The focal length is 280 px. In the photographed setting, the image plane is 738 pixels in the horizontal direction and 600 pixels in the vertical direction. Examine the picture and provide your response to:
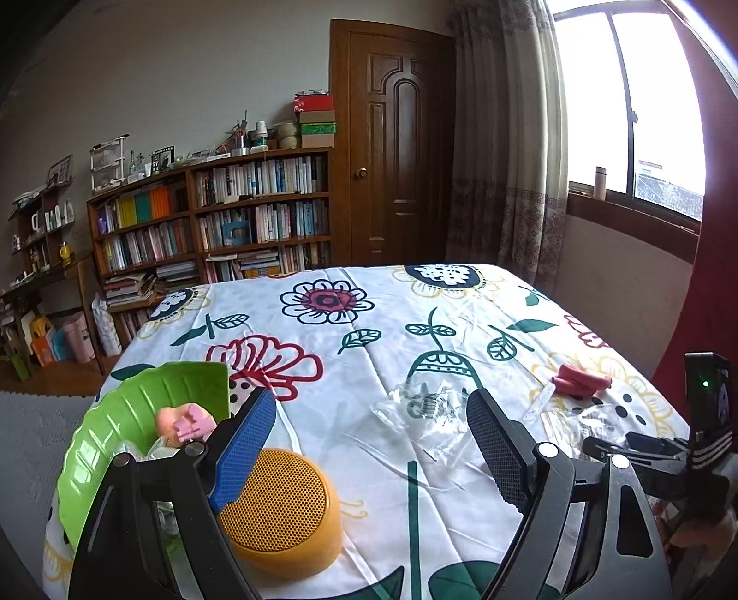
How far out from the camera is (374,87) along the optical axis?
138.3 centimetres

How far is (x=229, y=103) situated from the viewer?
118.6 cm

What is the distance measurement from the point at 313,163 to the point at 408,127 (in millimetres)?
711

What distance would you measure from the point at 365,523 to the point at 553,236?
1457 mm

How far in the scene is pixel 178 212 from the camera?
128.4 cm

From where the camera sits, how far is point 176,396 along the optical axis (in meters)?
0.24

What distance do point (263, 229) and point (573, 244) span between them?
1.65 m

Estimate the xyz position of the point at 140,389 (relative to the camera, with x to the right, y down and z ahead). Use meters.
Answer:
(-0.243, 0.082, 0.220)

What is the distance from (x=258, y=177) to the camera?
1.36m

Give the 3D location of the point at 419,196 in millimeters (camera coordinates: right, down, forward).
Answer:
(342, -796, 1808)

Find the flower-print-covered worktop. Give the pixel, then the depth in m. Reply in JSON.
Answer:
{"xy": [369, 333], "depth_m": 0.381}

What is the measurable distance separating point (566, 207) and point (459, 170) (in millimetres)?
712

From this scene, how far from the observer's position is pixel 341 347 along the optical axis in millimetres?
352

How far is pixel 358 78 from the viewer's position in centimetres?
132.6

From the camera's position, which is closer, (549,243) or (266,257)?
(549,243)

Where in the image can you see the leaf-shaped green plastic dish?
(116, 425)

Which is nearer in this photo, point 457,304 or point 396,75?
point 457,304

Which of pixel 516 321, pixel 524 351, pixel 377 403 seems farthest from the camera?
pixel 516 321

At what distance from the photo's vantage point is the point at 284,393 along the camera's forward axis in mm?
279
